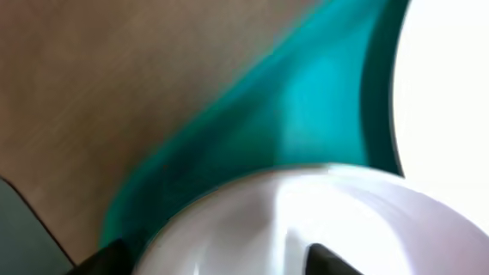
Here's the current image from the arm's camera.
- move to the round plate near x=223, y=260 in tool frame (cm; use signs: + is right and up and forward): (+0.2, -1.0, +0.7)
